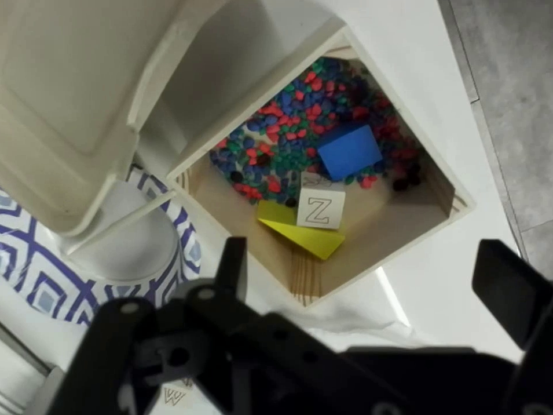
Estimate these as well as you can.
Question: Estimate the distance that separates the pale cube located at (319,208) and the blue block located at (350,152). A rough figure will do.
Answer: approx. 4 cm

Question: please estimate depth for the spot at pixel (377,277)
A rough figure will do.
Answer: approx. 35 cm

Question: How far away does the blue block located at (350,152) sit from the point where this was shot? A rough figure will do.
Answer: approx. 28 cm

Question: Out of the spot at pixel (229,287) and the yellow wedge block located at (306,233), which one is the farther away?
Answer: the yellow wedge block located at (306,233)

